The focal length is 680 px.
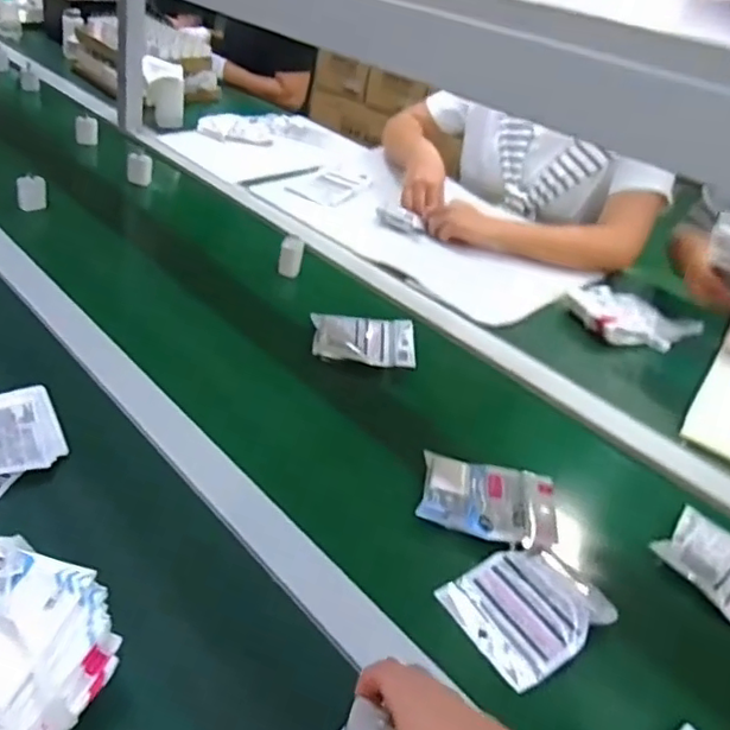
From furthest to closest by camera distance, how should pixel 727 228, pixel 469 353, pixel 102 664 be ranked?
pixel 727 228 > pixel 469 353 > pixel 102 664

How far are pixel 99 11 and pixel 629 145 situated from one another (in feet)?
4.192

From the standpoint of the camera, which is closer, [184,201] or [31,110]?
[184,201]

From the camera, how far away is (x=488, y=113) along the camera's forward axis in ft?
4.329

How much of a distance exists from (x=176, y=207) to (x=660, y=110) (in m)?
0.860

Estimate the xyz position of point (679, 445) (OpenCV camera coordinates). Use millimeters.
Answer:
(361, 89, 866)

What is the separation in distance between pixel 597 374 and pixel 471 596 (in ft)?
1.375

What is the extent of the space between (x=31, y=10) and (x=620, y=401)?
1.894 meters

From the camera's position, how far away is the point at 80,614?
1.449 feet

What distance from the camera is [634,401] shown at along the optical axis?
0.914 m

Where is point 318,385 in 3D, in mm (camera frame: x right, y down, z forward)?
(-58, 22, 817)

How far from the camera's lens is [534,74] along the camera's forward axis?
1206 millimetres

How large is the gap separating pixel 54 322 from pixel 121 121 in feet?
2.349

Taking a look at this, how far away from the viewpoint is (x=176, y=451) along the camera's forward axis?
660 millimetres

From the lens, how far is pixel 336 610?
0.584m

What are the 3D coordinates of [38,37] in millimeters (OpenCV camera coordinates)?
(-962, -971, 1811)

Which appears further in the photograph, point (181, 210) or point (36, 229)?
point (181, 210)

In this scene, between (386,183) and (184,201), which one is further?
(386,183)

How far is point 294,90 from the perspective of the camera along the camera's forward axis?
1.671 meters

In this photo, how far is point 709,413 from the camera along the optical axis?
91.5 centimetres

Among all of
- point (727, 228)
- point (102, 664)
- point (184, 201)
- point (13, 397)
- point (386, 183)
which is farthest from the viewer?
point (386, 183)

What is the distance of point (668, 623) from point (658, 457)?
18.8 centimetres

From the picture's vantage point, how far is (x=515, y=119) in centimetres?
128.9
